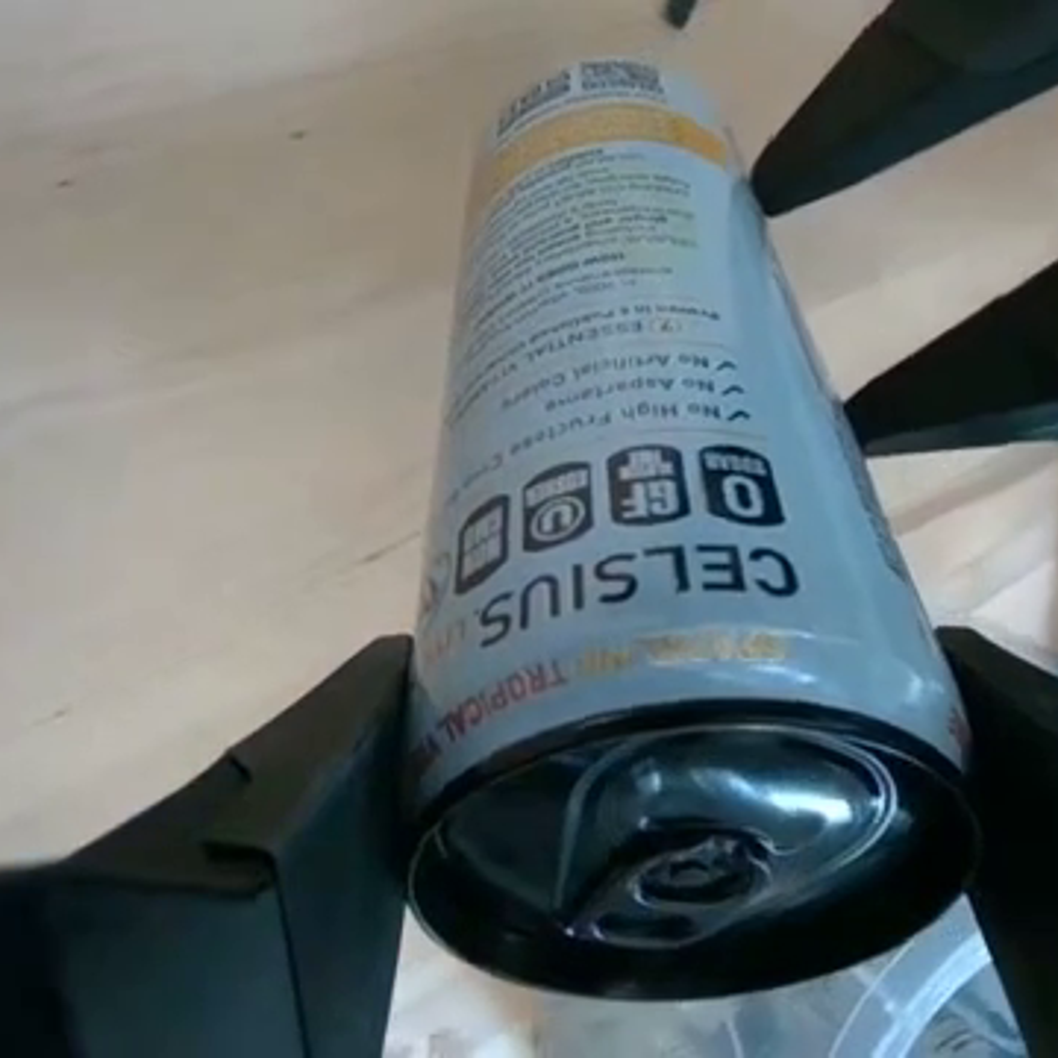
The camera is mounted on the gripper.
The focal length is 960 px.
How wide is the black-topped can at (692, 818) from the gripper's point of view? Answer in m. Round it. Digits only.
0.05
Camera distance of the black-topped can at (692, 818)? Answer in m. Round it. Digits only.
0.09
